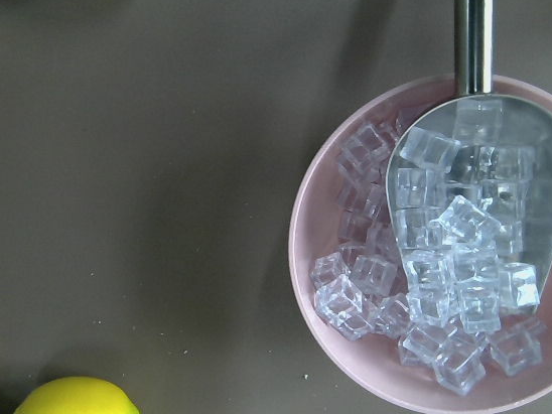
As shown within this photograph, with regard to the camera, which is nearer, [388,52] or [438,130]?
[438,130]

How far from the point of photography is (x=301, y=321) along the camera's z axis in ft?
1.22

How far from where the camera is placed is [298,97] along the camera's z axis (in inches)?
14.45

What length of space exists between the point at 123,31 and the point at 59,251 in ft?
0.60

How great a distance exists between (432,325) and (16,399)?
33.3 centimetres

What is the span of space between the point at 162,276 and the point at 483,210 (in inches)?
9.39

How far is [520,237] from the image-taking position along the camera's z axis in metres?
0.28

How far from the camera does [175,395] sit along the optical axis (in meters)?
0.37

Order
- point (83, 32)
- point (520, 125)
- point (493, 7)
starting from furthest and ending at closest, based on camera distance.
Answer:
point (83, 32)
point (520, 125)
point (493, 7)

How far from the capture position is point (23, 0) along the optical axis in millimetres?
363

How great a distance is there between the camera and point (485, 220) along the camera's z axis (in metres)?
0.28

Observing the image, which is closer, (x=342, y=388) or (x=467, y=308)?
(x=467, y=308)

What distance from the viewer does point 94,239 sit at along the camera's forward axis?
370 mm

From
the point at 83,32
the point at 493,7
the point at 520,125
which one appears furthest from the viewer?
the point at 83,32

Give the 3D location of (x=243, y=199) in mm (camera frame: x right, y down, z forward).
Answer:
(-26, -6, 369)

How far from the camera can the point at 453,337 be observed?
0.954 ft

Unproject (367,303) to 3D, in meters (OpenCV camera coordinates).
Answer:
(0.061, 0.065, 0.312)

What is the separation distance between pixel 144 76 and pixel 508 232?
281 mm

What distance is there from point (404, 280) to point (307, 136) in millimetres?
133

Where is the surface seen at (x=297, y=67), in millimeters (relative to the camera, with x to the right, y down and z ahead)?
(17, -108, 366)

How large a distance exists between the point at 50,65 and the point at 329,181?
0.781 ft

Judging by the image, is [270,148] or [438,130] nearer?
[438,130]

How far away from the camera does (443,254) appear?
0.28 metres
